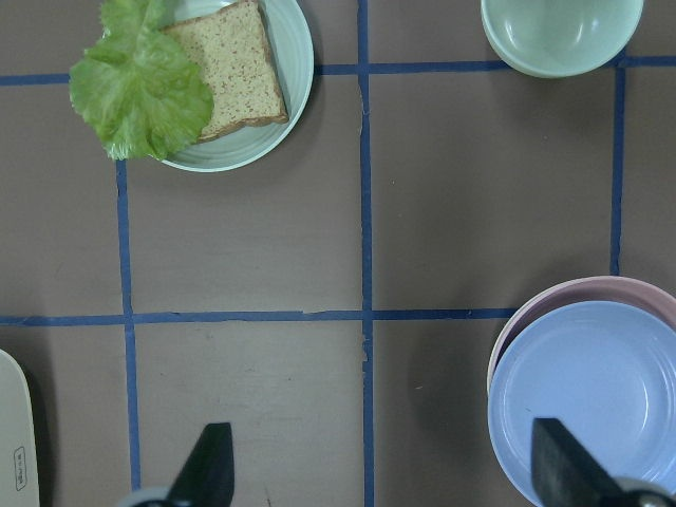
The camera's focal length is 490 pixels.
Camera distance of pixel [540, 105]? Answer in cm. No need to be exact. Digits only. 47
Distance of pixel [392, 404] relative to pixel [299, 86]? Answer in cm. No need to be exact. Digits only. 33
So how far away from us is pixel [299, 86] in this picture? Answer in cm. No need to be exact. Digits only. 46
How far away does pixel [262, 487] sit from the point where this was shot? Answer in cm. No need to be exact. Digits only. 50
